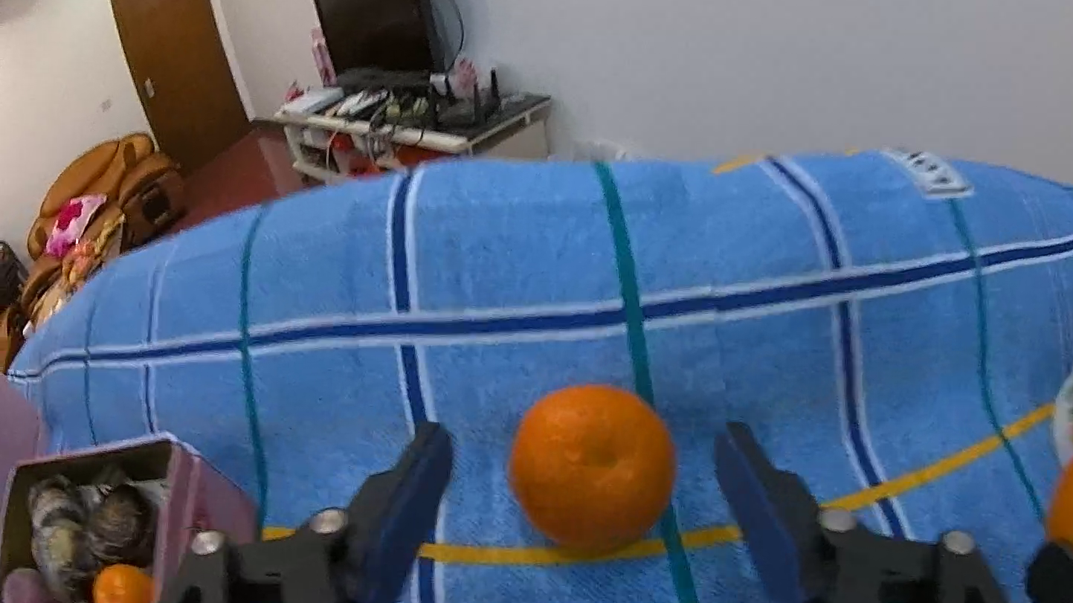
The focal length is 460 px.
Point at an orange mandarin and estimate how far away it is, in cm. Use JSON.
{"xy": [592, 466], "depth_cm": 11.8}
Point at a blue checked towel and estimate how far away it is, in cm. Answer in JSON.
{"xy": [521, 265], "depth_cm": 15.8}
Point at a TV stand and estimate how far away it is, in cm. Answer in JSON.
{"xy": [444, 140], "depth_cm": 114.9}
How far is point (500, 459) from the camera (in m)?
0.151
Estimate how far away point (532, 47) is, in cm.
122.5
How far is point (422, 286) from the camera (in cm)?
15.8
